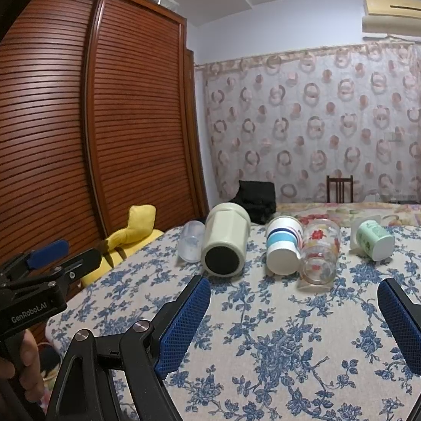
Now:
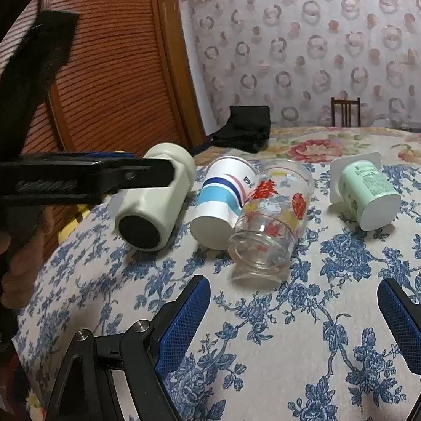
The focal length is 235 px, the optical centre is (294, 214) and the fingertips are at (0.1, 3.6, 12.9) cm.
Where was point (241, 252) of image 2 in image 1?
[307, 269]
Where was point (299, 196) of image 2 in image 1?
[337, 239]
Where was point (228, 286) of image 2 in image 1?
[296, 292]
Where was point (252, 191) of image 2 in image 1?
[308, 236]
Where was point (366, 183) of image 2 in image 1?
[374, 232]
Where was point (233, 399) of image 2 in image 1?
[317, 346]
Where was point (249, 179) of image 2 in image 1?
[300, 231]
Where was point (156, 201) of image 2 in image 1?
[238, 239]
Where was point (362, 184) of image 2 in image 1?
[371, 232]
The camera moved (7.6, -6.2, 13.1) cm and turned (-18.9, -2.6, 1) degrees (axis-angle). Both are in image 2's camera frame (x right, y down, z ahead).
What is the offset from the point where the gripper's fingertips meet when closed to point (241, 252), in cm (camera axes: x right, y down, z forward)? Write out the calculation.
Match in image 1: (307, 269)
Lens distortion: small
With the camera's turn undone = (307, 269) rotated by (18.9, 2.6, -1) degrees = (318, 190)
Shift in x = 318 - 241 = 77 px
Pixels from centre = 318 - 294 = 24 px
Depth = (focal length * move right - pixels from centre * move ahead) / shift = (235 * 7.6 - 24 * 13.1) / 77 = (1786 - 314.4) / 77 = 1471.6 / 77 = 19.1 cm
Right of the camera = (x - centre x) * depth / focal length = (241 - 294) * 19.1 / 235 = -4.3 cm
Down from the camera = (y - centre y) * depth / focal length = (252 - 214) * 19.1 / 235 = 3.1 cm
Offset = (right, down, depth) - fingertips = (-4.3, 3.1, 19.1) - (0.1, 3.6, 12.9) = (-4.4, -0.5, 6.2) cm
If I closed now, would that point be between the fingertips? no
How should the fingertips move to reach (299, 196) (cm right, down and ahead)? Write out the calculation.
Match in image 1: (337, 239)
Lens distortion: small
With the camera's turn undone = (337, 239) rotated by (18.9, 2.6, -1) degrees = (349, 159)
Shift in x = 349 - 299 = 50 px
Pixels from centre = 349 - 294 = 55 px
Depth = (focal length * move right - pixels from centre * move ahead) / shift = (235 * 7.6 - 55 * 13.1) / 50 = (1786 - 720.5) / 50 = 1065.5 / 50 = 21.3 cm
Right of the camera = (x - centre x) * depth / focal length = (299 - 294) * 21.3 / 235 = 0.5 cm
Down from the camera = (y - centre y) * depth / focal length = (196 - 214) * 21.3 / 235 = -1.6 cm
Offset = (right, down, depth) - fingertips = (0.5, -1.6, 21.3) - (0.1, 3.6, 12.9) = (0.4, -5.2, 8.4) cm
If I closed now, would that point be between the fingertips? no
